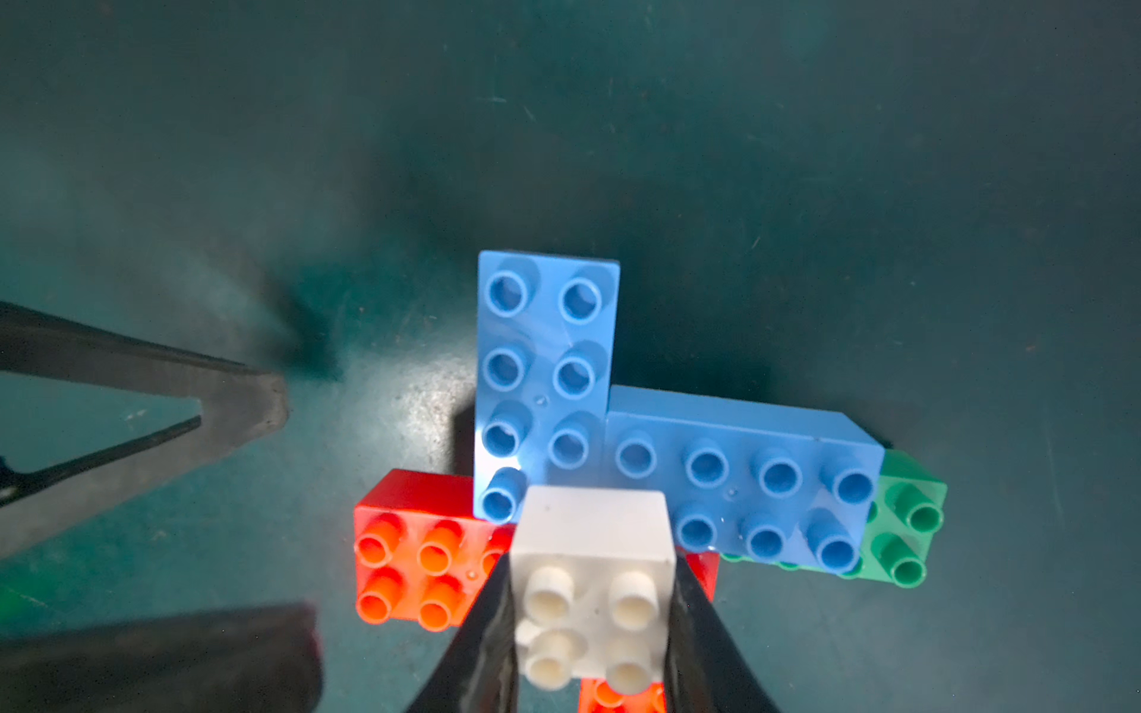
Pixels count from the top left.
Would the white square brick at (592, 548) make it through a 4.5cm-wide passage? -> yes
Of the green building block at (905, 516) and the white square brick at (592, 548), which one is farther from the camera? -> green building block
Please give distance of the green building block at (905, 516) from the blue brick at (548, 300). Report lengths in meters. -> 0.103
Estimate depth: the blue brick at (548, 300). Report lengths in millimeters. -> 90
